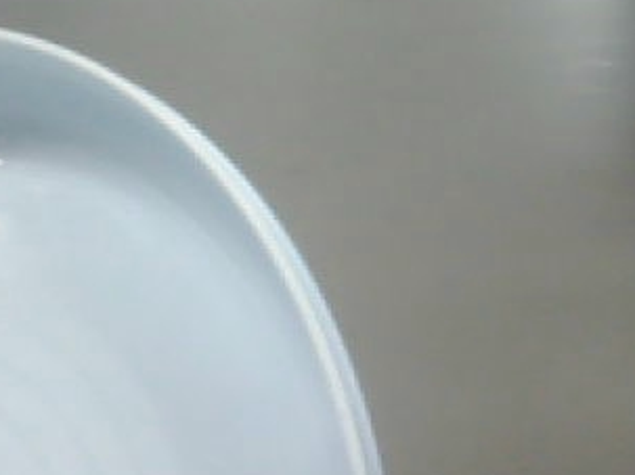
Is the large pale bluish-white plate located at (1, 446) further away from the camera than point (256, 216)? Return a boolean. True
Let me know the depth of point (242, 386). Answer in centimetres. 15.7 cm
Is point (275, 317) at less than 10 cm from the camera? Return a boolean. False
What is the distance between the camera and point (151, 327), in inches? 6.5 in
